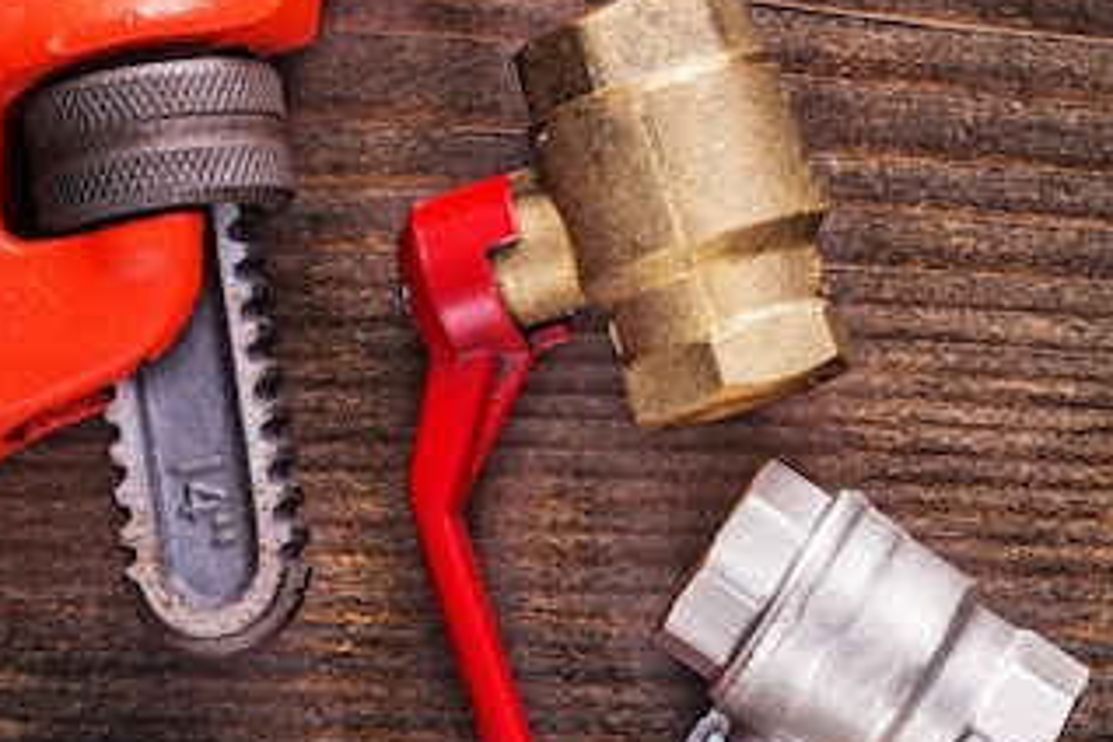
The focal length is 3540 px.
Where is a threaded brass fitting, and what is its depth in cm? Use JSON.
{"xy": [673, 204], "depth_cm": 42.2}
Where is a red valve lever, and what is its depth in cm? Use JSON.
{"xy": [449, 547], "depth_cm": 44.8}
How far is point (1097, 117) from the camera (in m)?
0.464
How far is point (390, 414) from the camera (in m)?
0.460
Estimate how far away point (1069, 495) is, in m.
0.458
